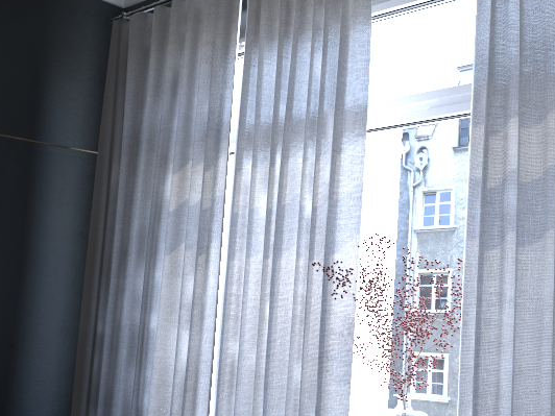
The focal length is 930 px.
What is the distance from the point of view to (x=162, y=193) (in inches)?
158

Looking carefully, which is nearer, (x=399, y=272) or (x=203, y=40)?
(x=399, y=272)

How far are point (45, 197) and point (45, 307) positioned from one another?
515mm

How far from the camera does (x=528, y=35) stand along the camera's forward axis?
2.76 metres

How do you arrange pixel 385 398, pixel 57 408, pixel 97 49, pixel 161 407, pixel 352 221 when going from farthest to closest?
pixel 97 49 > pixel 57 408 > pixel 161 407 > pixel 385 398 > pixel 352 221

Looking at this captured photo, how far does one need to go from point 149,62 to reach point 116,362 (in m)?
1.37

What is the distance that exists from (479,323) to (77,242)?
7.77ft

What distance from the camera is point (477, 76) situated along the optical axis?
291 cm

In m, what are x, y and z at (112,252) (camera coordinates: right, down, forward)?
(-0.76, 0.21, 4.24)

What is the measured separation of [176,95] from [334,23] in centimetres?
97

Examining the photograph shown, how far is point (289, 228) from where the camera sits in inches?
133

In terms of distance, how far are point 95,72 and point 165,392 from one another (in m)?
1.72

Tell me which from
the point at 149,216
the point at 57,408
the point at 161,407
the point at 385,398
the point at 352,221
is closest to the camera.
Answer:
the point at 352,221

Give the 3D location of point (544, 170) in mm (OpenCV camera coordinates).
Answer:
(769, -108, 2672)

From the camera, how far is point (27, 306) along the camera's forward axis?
4.26 meters

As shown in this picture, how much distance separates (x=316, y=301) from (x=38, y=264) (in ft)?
5.53

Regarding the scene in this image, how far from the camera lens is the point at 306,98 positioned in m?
3.45

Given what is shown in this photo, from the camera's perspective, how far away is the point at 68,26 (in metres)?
4.52

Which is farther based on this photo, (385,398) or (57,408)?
(57,408)

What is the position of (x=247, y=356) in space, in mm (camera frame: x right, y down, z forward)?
(-110, 545, 3396)

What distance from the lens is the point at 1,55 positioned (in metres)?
4.26

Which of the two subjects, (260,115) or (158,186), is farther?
(158,186)

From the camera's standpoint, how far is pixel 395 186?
3.57 meters
